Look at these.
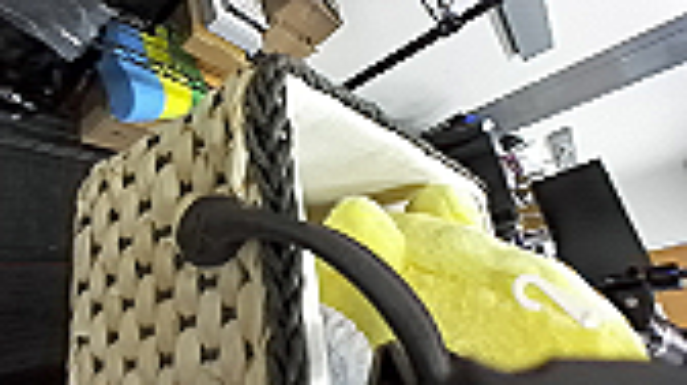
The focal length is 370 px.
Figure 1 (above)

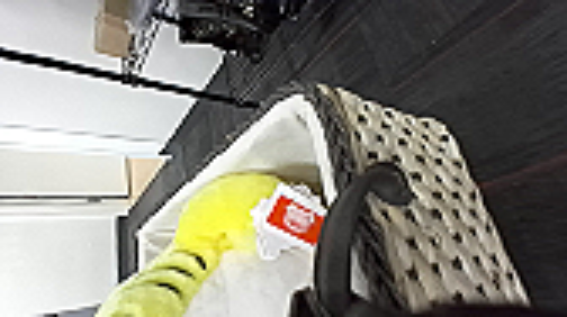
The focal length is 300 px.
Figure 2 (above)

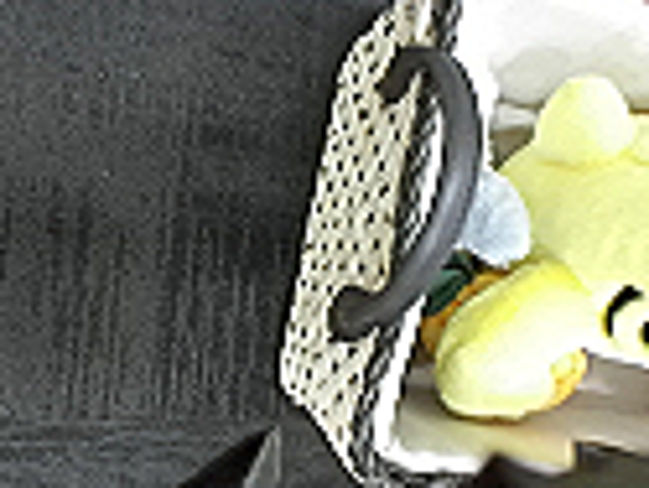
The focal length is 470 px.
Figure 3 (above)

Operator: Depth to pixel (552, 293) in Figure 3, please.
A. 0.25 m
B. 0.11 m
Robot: A
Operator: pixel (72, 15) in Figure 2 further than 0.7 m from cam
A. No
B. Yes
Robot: B
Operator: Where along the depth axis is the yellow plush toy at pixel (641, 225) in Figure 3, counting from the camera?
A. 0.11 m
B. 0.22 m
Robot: B
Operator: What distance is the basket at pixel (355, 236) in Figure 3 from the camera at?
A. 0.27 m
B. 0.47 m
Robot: A
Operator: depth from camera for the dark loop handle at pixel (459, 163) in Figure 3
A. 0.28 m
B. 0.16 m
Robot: B
